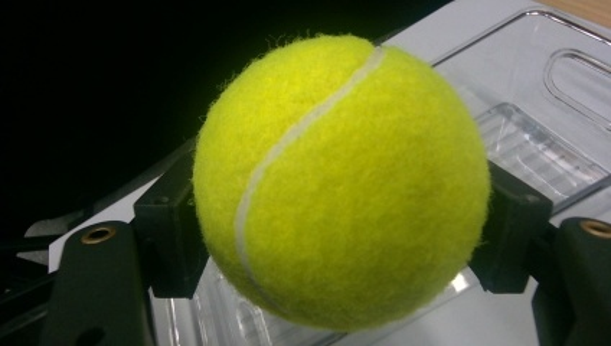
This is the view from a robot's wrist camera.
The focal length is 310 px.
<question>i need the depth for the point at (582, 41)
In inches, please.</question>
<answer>Roughly 7.3in.</answer>
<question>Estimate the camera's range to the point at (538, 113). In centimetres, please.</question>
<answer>Approximately 22.3cm.</answer>
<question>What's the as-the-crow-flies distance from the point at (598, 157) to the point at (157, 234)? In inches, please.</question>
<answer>roughly 9.9in</answer>
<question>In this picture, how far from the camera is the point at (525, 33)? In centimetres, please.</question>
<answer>I'd say 20.9cm.</answer>
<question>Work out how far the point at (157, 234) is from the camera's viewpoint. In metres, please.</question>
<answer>Maybe 0.071m.</answer>
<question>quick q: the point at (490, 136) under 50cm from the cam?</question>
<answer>Yes</answer>
